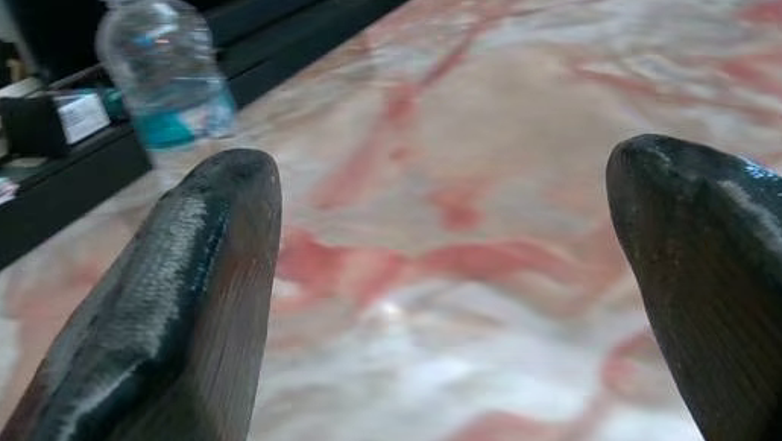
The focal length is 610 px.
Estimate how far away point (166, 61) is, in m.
0.303
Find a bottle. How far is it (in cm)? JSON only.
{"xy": [154, 43], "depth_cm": 30.0}
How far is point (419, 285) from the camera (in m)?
0.248
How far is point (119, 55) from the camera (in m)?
0.301
